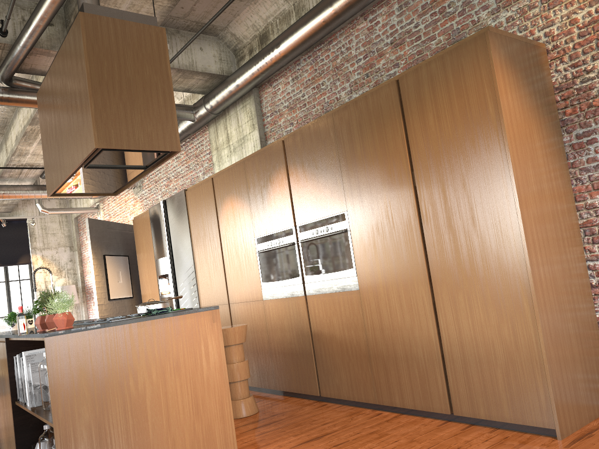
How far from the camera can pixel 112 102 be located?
3.83 metres

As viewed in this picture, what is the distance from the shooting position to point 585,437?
3610mm

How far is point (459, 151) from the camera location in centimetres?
411

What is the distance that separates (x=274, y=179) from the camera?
20.1ft

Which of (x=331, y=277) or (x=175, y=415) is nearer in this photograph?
(x=175, y=415)

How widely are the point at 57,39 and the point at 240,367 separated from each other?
470cm

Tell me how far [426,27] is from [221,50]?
12.3 ft

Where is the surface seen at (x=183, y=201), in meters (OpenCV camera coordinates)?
(-1.82, -0.61, 8.11)

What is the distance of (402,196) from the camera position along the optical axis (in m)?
4.60

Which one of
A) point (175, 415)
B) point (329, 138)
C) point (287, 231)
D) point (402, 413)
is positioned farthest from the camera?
point (287, 231)

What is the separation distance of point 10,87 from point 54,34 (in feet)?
3.40

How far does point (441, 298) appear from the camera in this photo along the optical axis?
4338 mm

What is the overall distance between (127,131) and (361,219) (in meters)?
2.29

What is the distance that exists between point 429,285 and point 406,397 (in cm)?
109

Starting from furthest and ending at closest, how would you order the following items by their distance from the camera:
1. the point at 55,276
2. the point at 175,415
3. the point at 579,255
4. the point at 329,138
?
the point at 55,276
the point at 329,138
the point at 579,255
the point at 175,415

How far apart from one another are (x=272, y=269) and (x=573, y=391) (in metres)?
3.51

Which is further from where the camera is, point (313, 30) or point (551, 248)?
point (313, 30)

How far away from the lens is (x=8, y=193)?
11.9 m

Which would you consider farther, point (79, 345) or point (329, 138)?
point (329, 138)

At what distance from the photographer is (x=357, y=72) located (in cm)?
621

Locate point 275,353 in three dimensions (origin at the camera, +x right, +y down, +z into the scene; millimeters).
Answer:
(-291, 1378, 6366)

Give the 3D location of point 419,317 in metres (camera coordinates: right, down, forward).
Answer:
(1.05, 0.67, 4.53)

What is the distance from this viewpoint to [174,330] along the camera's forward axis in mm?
3792
